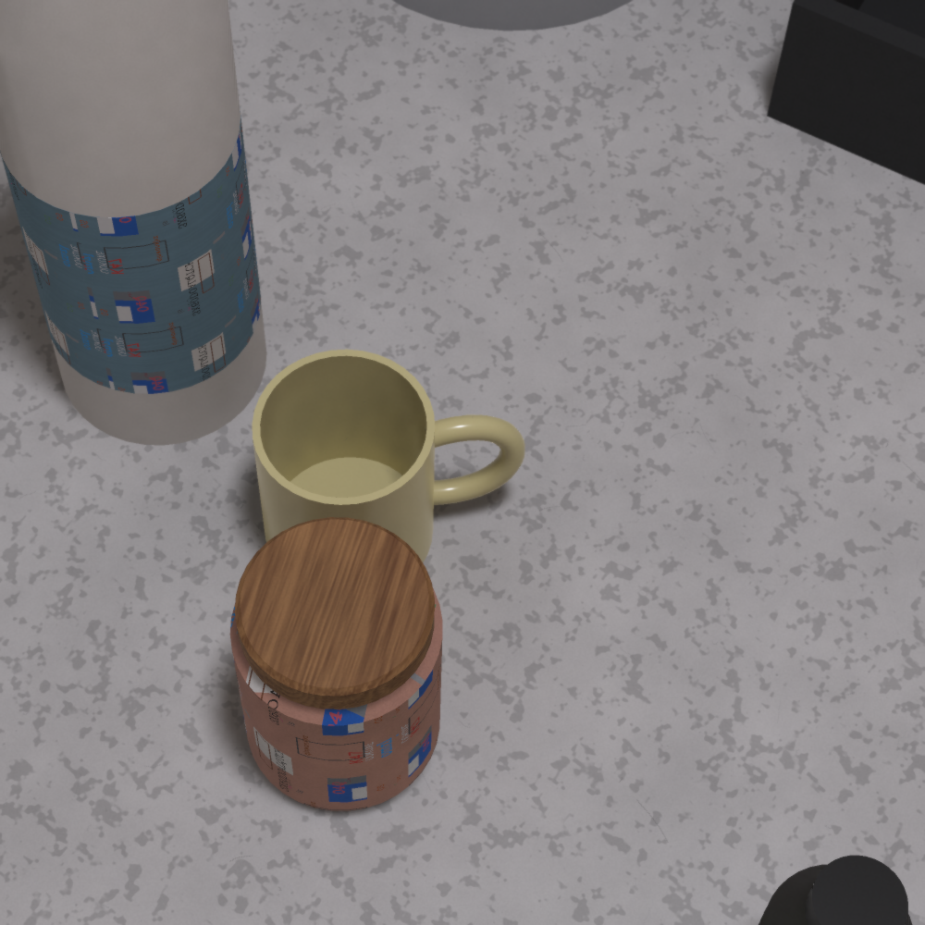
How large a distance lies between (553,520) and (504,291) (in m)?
0.116

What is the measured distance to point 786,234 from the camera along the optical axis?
913 millimetres

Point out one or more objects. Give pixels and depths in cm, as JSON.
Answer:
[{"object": "mug", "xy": [364, 447], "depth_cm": 83.6}]

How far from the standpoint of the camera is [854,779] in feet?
2.560

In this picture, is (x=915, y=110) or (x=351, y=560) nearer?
(x=351, y=560)

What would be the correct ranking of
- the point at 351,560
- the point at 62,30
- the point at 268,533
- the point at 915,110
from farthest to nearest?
the point at 915,110
the point at 268,533
the point at 351,560
the point at 62,30

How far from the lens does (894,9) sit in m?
0.980

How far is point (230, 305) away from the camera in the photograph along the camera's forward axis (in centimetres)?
79.5

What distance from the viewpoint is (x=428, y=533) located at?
813 mm

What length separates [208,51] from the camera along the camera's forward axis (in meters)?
0.677

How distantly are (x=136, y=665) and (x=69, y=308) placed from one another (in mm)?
142

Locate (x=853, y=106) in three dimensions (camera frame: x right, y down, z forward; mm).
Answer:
(176, -160, 914)

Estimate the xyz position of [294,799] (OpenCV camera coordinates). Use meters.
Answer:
(-0.063, 0.127, 0.765)

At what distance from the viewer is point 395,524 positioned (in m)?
0.772

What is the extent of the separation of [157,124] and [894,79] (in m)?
0.360

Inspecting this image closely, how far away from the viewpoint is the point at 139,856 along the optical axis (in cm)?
75.9

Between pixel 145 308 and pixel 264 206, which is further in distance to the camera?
pixel 264 206

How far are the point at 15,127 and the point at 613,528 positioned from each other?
0.294m
